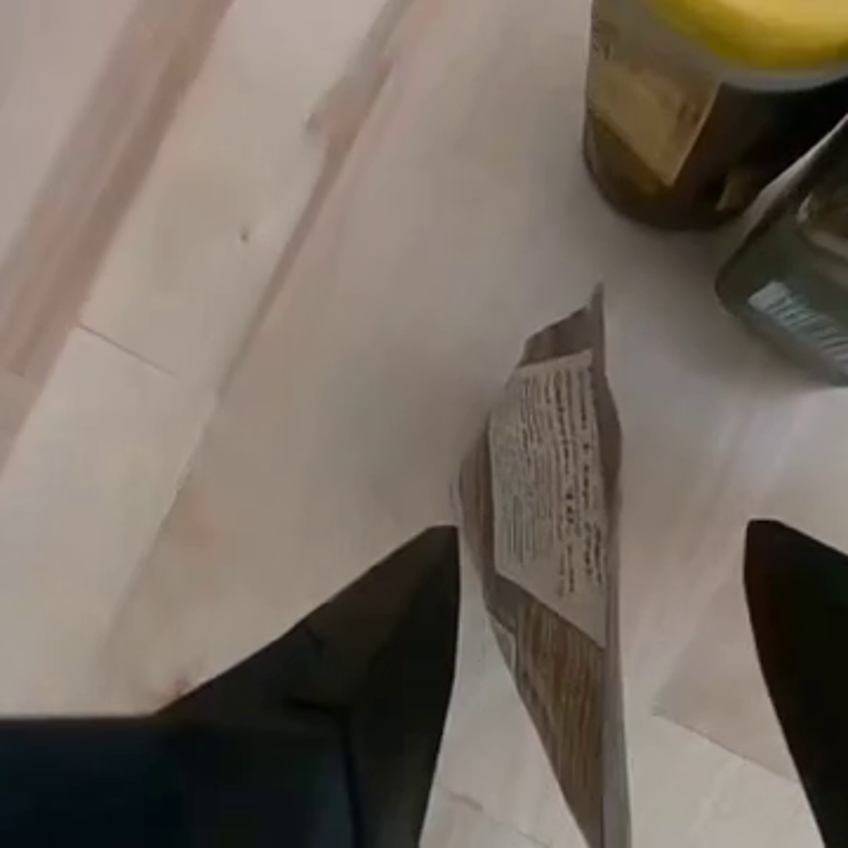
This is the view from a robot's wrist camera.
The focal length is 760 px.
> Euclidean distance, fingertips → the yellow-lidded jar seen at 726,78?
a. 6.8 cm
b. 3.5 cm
a
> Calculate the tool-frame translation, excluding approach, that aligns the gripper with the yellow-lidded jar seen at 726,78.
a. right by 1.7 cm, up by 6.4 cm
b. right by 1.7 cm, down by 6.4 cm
a
